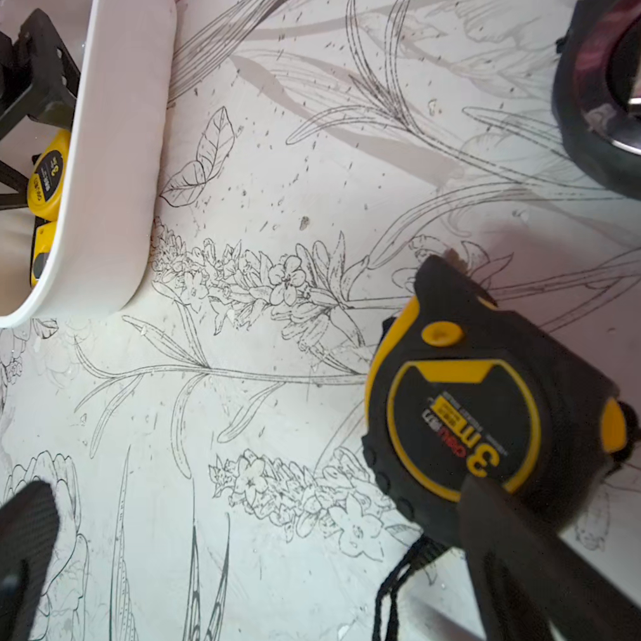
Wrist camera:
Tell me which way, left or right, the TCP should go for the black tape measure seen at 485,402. Right
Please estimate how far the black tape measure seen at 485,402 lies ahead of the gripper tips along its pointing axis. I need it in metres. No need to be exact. 0.02 m
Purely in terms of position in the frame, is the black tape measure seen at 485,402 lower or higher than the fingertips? Higher
